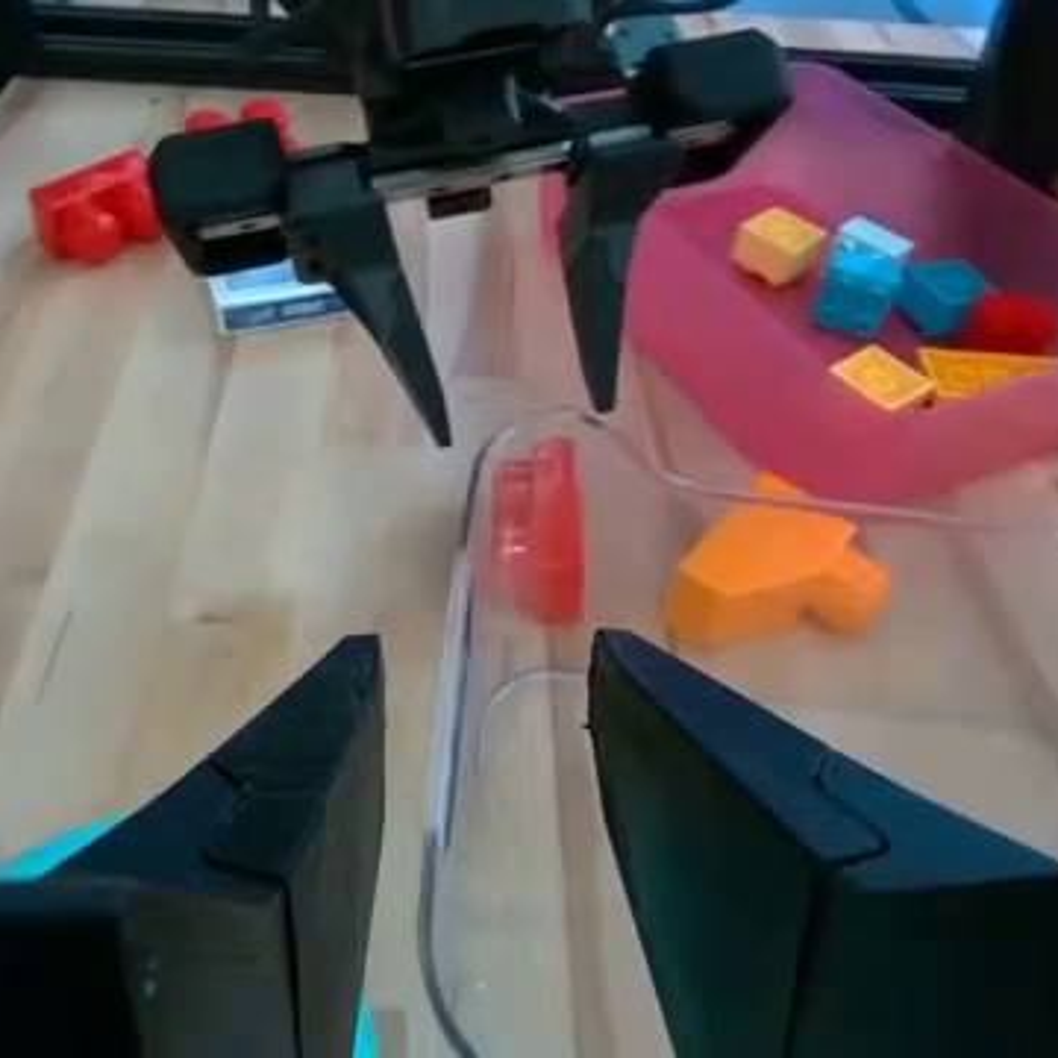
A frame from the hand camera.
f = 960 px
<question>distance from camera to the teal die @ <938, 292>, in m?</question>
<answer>Depth: 0.449 m.</answer>
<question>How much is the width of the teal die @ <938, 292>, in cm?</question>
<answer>My estimate is 3.4 cm.</answer>
